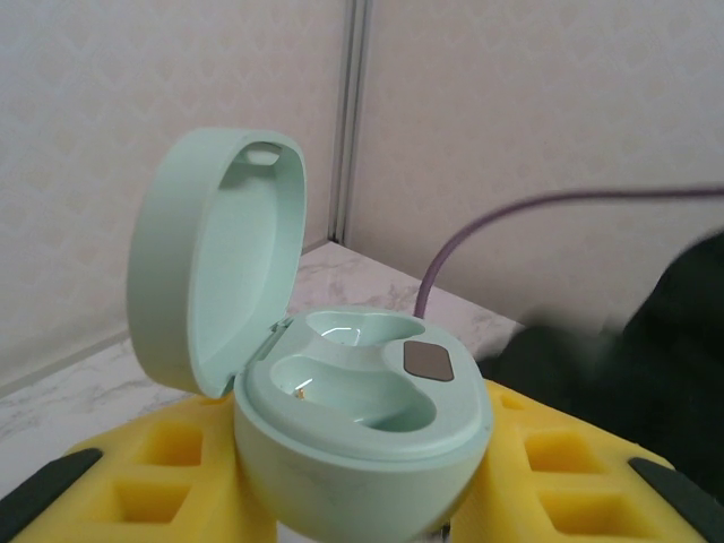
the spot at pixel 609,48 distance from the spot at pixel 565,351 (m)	0.606
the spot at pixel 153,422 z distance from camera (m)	0.068
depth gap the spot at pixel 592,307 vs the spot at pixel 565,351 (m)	0.564
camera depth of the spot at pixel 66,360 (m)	0.555
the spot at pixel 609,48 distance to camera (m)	0.591
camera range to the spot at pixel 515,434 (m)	0.065
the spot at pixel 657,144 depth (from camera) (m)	0.596
